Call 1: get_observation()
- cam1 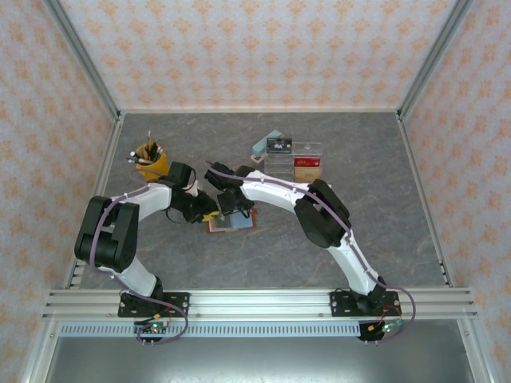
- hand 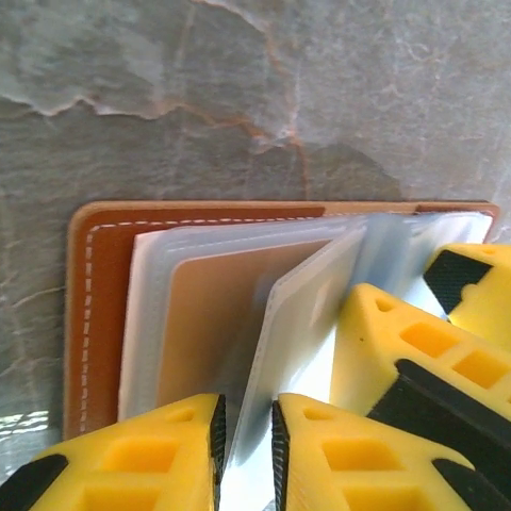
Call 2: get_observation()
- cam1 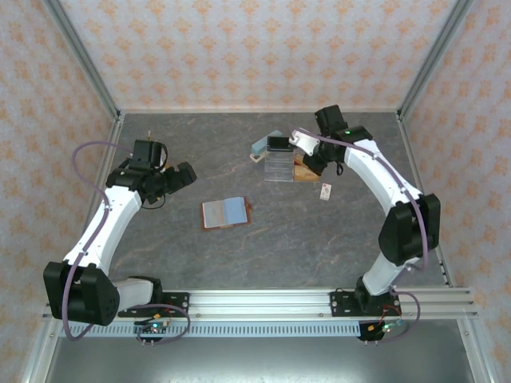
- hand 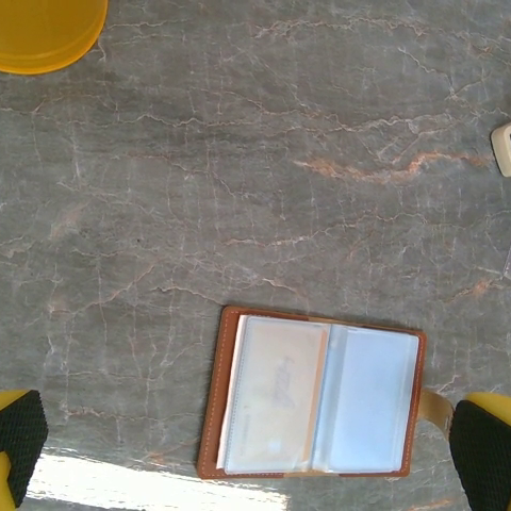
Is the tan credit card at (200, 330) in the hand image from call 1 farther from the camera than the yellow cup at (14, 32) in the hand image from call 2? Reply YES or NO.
NO
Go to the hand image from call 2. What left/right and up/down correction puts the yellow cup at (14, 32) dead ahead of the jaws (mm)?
Left by 102mm; up by 81mm
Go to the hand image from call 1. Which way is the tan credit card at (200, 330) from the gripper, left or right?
Left
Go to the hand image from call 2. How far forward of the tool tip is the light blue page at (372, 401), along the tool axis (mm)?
Around 145mm
